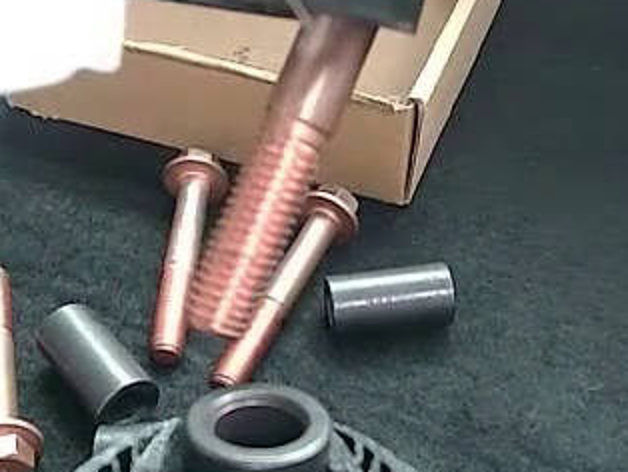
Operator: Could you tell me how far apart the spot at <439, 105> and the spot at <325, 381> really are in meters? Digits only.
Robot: 0.108
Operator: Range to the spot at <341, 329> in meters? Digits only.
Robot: 0.259
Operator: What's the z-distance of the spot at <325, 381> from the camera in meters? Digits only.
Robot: 0.257
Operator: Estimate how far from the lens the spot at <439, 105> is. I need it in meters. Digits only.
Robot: 0.312
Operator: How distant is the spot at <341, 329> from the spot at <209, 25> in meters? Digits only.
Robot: 0.172
